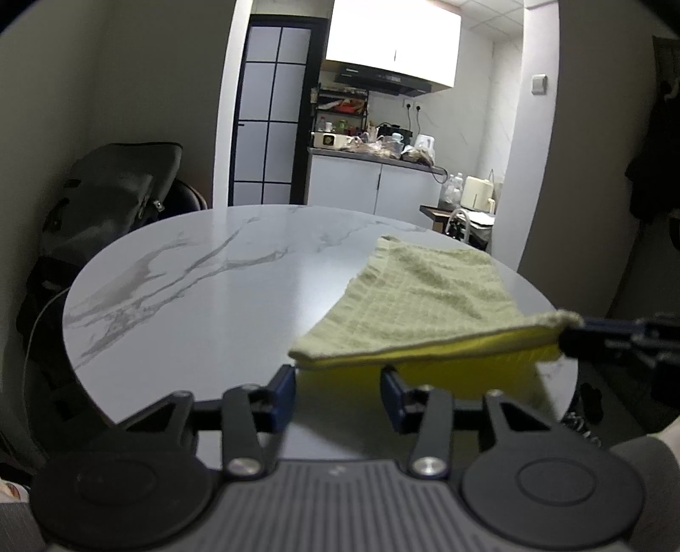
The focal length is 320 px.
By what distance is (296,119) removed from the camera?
7.433ft

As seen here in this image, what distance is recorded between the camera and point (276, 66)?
6.601 feet

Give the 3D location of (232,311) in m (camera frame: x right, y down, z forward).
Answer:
(-0.080, 0.008, 0.232)

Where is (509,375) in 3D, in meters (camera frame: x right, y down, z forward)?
(0.121, 0.053, 0.192)

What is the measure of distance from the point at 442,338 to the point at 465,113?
9.769ft

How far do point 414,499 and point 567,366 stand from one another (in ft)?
0.830

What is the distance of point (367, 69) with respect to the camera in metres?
1.791

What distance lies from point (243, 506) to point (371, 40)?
97.92 inches

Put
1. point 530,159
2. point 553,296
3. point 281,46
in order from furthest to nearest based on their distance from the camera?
point 281,46
point 553,296
point 530,159

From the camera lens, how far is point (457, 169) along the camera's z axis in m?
2.554

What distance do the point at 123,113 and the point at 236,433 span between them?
106.0 centimetres

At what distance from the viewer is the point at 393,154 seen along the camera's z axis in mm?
2079

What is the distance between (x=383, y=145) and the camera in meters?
2.039

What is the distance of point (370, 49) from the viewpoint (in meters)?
1.691

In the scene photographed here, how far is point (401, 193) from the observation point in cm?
213.4

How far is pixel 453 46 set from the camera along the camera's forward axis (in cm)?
168.0

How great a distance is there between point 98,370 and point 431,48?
2596mm

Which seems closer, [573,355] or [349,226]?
[573,355]

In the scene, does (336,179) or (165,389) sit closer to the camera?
(165,389)

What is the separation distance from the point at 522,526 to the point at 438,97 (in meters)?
2.982

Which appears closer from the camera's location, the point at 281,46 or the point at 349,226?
the point at 349,226

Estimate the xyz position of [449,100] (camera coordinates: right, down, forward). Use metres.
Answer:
(1.003, -1.778, 2.250)

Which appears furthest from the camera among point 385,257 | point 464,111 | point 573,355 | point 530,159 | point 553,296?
point 464,111
